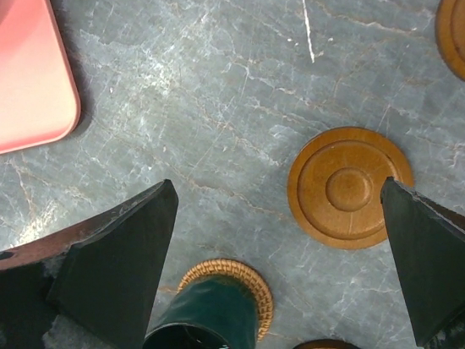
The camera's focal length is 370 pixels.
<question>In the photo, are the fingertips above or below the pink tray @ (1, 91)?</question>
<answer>below</answer>
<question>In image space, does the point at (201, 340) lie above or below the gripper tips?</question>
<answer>below</answer>
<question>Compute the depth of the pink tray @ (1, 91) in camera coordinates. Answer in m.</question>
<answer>0.346 m</answer>
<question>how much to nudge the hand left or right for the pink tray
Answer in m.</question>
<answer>0.267 m left</answer>
